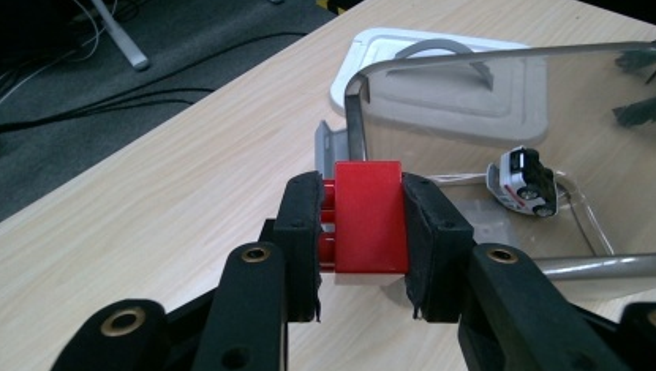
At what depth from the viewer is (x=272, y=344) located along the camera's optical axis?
50 millimetres

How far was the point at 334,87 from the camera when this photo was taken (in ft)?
1.363

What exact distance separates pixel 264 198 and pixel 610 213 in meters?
0.323

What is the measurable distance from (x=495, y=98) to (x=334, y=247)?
9.47 inches

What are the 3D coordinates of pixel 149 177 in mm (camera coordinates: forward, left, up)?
(374, 195, 9)

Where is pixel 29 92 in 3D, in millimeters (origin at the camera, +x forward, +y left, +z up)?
(1502, 1316, 412)

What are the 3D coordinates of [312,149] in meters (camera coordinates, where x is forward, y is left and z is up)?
(0.376, 0.017, 0.040)

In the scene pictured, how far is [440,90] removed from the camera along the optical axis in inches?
10.39

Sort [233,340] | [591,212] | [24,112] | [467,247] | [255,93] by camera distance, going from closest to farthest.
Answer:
[233,340] < [467,247] < [591,212] < [255,93] < [24,112]

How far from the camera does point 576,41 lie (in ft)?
1.454

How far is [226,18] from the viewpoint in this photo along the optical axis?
1.721 metres

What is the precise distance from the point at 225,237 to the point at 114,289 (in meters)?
0.105

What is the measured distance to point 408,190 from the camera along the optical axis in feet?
0.326

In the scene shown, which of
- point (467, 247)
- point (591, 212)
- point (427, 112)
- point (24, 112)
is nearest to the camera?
point (467, 247)

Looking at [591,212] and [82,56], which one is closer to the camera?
[591,212]

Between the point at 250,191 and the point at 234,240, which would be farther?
the point at 250,191

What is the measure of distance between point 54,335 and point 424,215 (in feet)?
1.135

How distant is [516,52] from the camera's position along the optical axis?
24.3 centimetres

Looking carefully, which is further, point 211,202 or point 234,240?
point 211,202

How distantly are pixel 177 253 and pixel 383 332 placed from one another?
0.648ft

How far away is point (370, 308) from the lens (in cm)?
27.9

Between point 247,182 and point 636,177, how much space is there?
15.03 inches

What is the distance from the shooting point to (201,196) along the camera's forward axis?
354 mm
